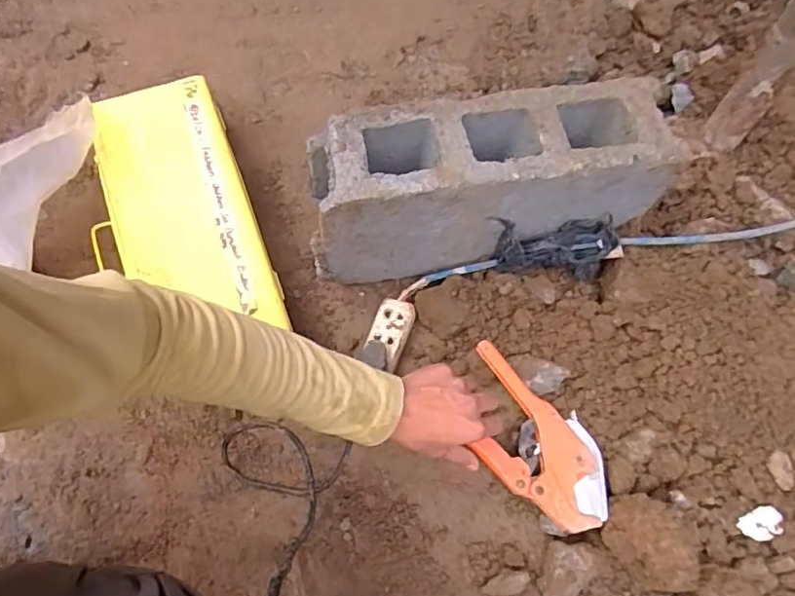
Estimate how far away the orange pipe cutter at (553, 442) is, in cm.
61.7
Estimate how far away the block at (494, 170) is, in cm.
67.2
